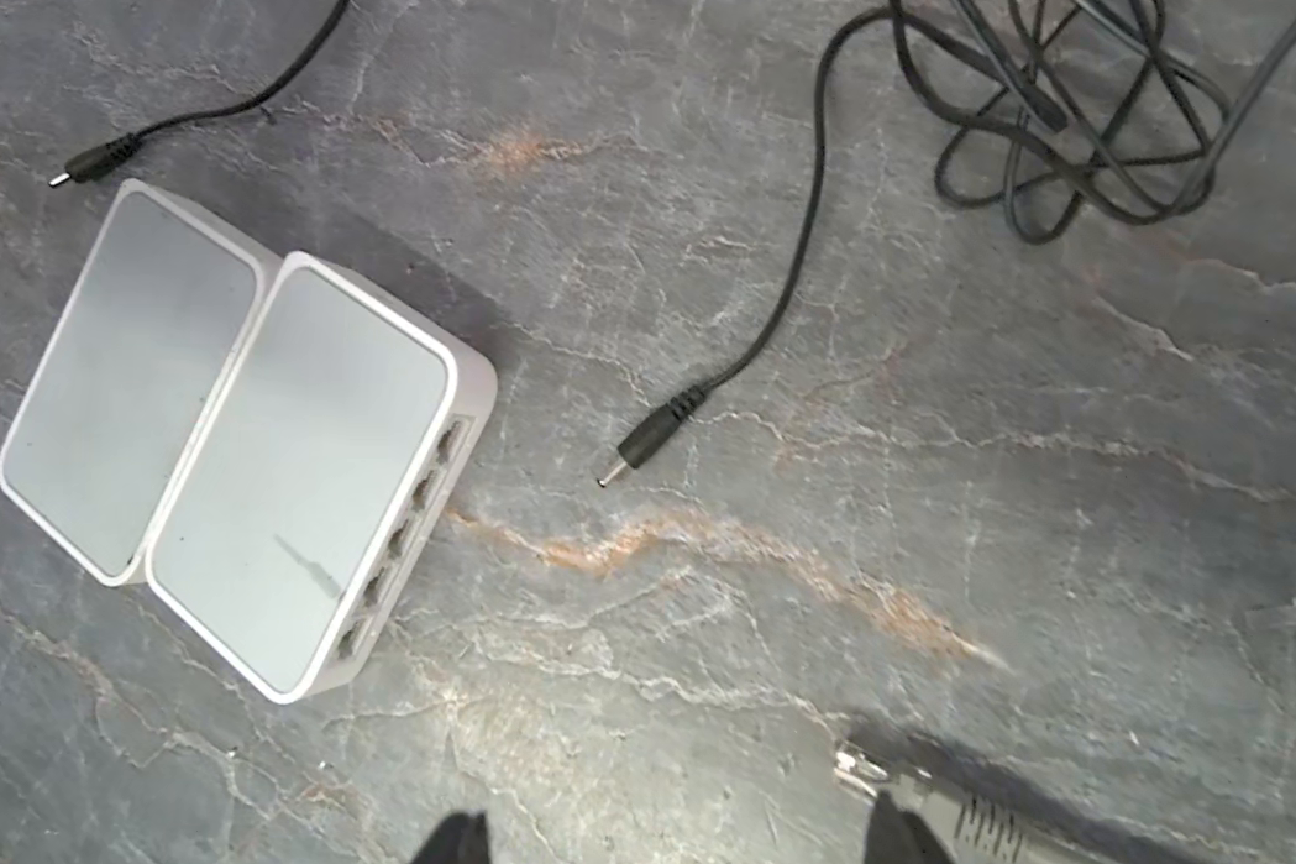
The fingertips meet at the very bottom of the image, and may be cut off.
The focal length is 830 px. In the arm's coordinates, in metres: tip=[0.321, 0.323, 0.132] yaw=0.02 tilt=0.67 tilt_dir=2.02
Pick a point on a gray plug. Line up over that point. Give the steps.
Gray plug: at (858, 766)
Where the gripper would land: (816, 664)
Error right in the image ≈ 0.010 m
Error up in the image ≈ -0.021 m
Image right, in the arm's axes = (cos(yaw), sin(yaw)) = (cos(0.02), sin(0.02)) = (1.000, 0.020)
Image up, in the arm's axes = (-sin(yaw), cos(yaw)) = (-0.020, 1.000)
Move = error right × image right + error up × image up = 0.010 × (1.000, 0.020) + (-0.021) × (-0.020, 1.000) = (0.010, -0.021) m
New position = tip + move = (0.321, 0.323) + (0.010, -0.021) = (0.331, 0.302) m
Distance to move = √(0.010² + (-0.021)²) = 0.023 m
Lined up before the move (within 0.02 m)? 0.023 ≥ 0.02, so no
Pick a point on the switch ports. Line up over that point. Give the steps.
Switch ports: at (409, 507)
Where the gripper would land: (816, 664)
Error right in the image ≈ -0.111 m
Error up in the image ≈ 0.036 m
Image right, in the arm's axes = (cos(yaw), sin(yaw)) = (cos(0.02), sin(0.02)) = (1.000, 0.020)
Image up, in the arm's axes = (-sin(yaw), cos(yaw)) = (-0.020, 1.000)
Move = error right × image right + error up × image up = -0.111 × (1.000, 0.020) + 0.036 × (-0.020, 1.000) = (-0.112, 0.034) m
New position = tip + move = (0.321, 0.323) + (-0.112, 0.034) = (0.209, 0.357) m
Distance to move = √((-0.112)² + 0.034²) = 0.117 m
Lined up before the move (within 0.02 m)? 0.117 ≥ 0.02, so no
